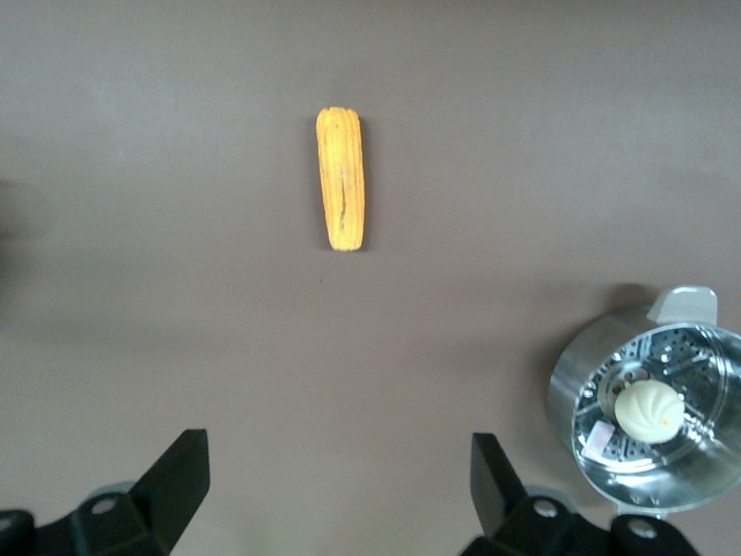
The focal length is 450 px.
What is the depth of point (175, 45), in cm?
49.0
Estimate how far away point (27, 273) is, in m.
0.546
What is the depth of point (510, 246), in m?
0.540
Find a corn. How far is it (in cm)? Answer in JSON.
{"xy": [338, 124], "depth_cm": 47.0}
